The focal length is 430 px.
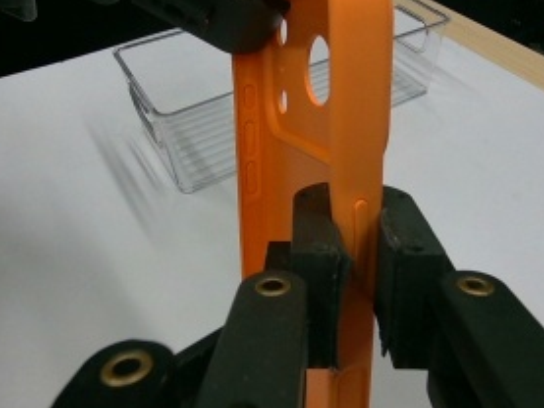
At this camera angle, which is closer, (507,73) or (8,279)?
(8,279)

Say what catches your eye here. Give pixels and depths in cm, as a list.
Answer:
- case [309, 124]: 10.5 cm

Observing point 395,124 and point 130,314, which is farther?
point 395,124

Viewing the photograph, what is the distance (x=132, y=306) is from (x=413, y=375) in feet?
0.545

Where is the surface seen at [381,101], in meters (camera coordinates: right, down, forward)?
(0.021, -0.020, 0.080)

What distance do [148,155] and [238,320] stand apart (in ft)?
1.011

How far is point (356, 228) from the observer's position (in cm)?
8.8

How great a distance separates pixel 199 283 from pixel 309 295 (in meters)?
0.205

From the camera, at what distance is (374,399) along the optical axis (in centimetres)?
22.0

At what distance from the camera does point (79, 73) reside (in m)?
0.431

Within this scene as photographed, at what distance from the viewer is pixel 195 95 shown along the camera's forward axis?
400 millimetres

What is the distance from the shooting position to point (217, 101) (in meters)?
0.274

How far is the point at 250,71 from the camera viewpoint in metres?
0.127

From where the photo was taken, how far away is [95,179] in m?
0.335

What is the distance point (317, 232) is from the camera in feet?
0.268

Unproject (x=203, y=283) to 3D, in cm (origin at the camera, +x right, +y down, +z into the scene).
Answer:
(-4.2, 4.9, 27.1)

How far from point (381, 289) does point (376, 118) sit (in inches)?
1.32

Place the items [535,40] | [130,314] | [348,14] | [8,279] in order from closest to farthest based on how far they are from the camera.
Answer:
1. [348,14]
2. [130,314]
3. [8,279]
4. [535,40]
